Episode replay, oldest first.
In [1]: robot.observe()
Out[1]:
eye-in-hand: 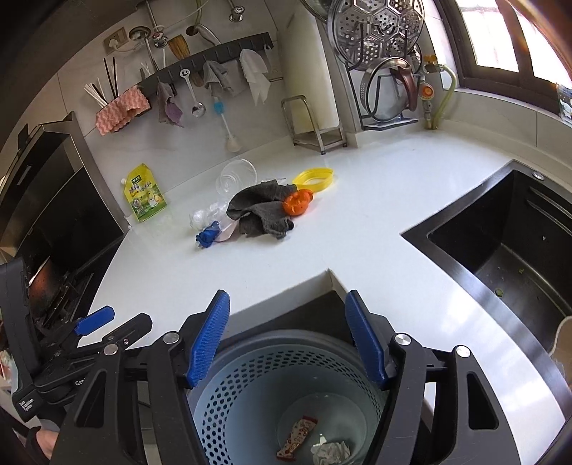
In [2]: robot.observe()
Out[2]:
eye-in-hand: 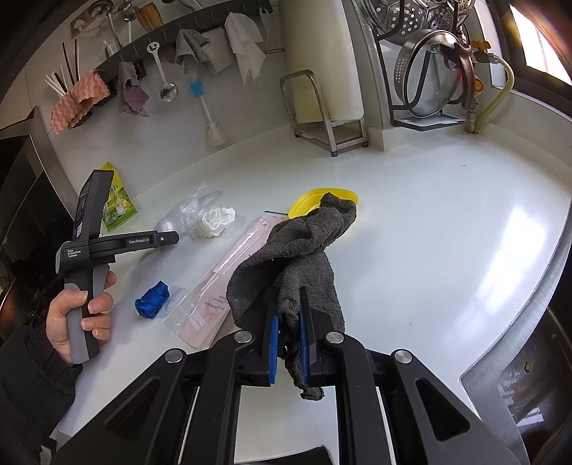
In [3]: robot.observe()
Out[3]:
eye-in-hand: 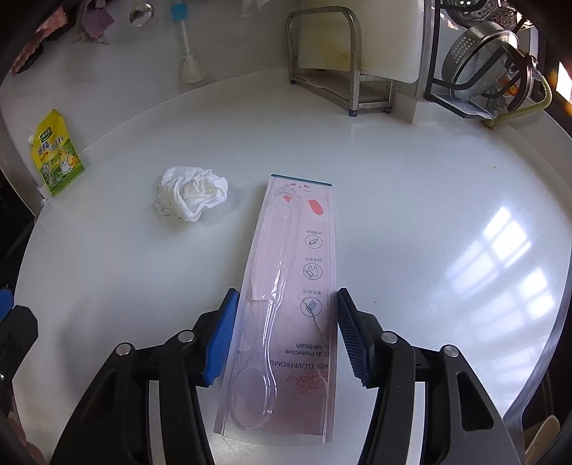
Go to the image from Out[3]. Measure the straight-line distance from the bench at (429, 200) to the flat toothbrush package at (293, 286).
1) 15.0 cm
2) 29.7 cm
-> 1
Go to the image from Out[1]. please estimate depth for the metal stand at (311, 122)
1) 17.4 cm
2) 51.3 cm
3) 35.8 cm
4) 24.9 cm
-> 2
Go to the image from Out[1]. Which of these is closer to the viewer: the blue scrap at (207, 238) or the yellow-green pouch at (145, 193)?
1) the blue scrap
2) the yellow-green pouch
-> 1
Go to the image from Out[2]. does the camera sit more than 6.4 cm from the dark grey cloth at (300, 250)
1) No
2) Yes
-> 2
